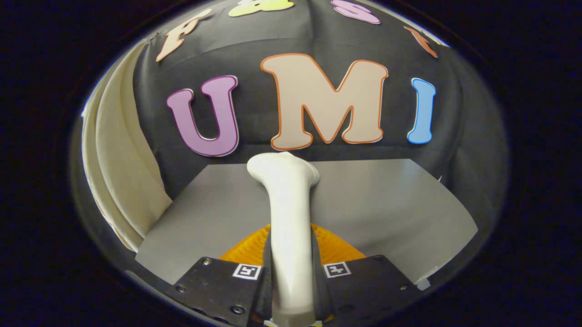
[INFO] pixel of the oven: not found
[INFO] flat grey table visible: yes
